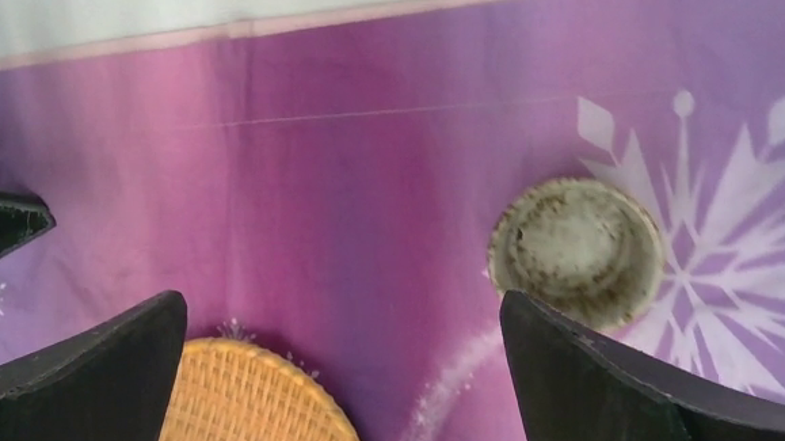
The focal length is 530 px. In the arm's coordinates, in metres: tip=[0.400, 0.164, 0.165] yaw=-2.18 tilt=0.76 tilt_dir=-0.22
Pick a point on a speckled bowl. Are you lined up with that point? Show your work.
Speckled bowl: pixel (576, 243)
Going straight down, the gripper lands at: (435, 220)
Error right in the picture ≈ 0.070 m
Error up in the picture ≈ -0.006 m
Picture right, in the arm's axes = (cos(yaw), sin(yaw)) = (cos(-2.18), sin(-2.18)) = (-0.572, -0.820)
Picture up, in the arm's axes = (-sin(yaw), cos(yaw)) = (0.820, -0.572)
Move = error right × picture right + error up × picture up = 0.070 × (-0.572, -0.820) + (-0.006) × (0.820, -0.572) = (-0.045, -0.054) m
New position = tip + move = (0.400, 0.164) + (-0.045, -0.054) = (0.355, 0.110) m
Distance to move = √((-0.045)² + (-0.054)²) = 0.070 m
Lined up (within 0.02 m)? 0.070 ≥ 0.02, so no
